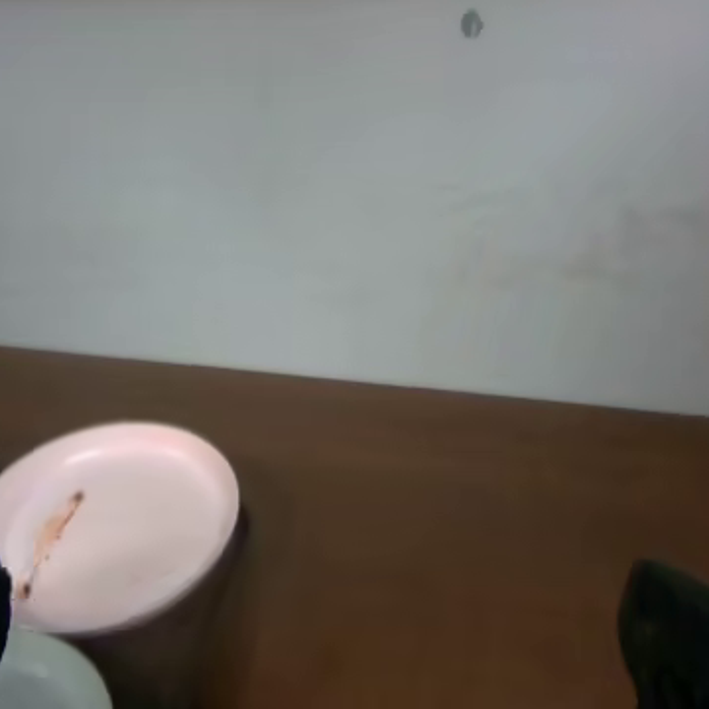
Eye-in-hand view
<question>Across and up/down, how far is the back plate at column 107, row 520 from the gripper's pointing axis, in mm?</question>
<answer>left: 149, down: 231</answer>
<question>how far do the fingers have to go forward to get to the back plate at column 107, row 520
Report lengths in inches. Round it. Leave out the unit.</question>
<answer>12</answer>
